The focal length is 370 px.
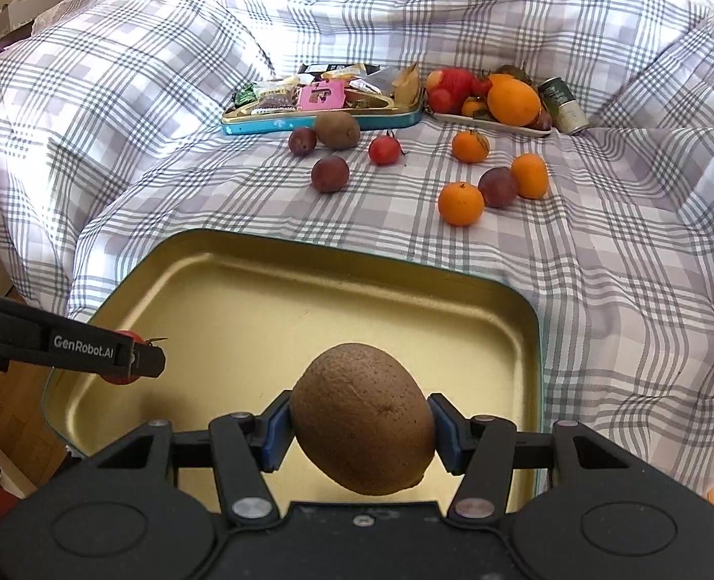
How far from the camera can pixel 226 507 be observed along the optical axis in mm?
54

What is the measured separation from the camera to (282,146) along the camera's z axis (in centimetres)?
46.3

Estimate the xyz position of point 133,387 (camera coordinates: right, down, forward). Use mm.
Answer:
(-166, 70, 239)

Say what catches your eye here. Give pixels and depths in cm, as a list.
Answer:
- gold tray (508, 329): 25.7 cm
- kiwi (363, 418): 10.2 cm

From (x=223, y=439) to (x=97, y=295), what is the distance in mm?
365

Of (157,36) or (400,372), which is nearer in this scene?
(400,372)

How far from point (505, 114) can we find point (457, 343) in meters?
0.36

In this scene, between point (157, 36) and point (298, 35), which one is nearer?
point (157, 36)

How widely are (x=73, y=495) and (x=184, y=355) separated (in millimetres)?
224

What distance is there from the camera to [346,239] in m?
0.30

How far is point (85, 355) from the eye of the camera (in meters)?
0.14

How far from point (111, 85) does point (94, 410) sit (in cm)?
45.4

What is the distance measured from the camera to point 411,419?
0.341 feet

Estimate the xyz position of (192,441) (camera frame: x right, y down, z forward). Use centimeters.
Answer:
(-4.1, 3.7, 8.2)

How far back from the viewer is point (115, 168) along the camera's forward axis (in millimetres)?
455

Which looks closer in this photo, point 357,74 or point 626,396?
point 626,396

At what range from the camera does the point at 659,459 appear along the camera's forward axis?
21.9 cm

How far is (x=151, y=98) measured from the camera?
461mm
